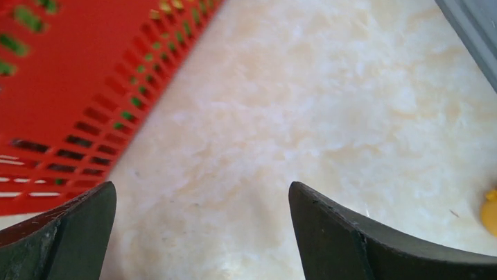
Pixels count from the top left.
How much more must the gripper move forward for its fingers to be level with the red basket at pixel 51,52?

0.10 meters

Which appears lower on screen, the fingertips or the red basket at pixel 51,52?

the fingertips

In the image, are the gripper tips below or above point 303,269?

above

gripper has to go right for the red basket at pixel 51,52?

no

